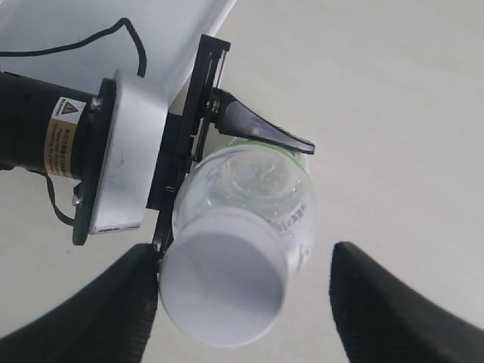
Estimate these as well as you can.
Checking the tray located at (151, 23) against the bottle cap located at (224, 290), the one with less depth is the bottle cap.
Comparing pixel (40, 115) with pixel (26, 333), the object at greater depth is pixel (40, 115).
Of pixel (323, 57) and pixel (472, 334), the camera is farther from pixel (323, 57).
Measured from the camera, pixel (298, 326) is 336 millimeters away.
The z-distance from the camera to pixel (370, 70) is 336 millimeters.
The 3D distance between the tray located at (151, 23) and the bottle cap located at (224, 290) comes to 303 millimeters.
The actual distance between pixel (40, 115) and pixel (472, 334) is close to 230 millimeters.
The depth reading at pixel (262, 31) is 344 millimeters.
